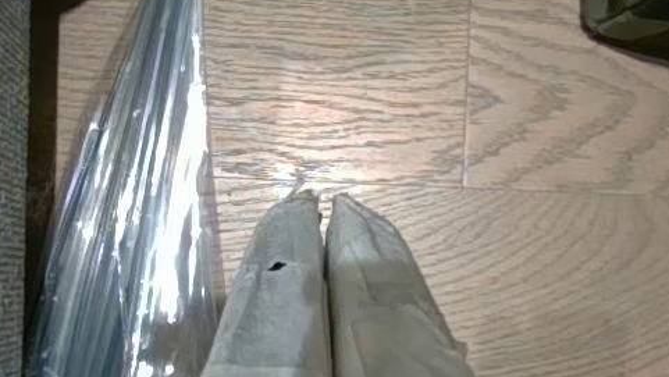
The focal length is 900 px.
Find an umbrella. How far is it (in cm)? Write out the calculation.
Position in the image: (125, 309)
Edges: (48, 251), (213, 283)
Span in the image = √((213 − 48)² + (283 − 251)²) = 168 px
Real span ≈ 10.2 cm
Distance from the camera = focal length × real span ÷ span in the image = 900 × 10.2 ÷ 168 = 54.6 cm
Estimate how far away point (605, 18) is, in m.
0.544
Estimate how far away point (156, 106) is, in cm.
55.3
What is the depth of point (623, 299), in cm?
58.0
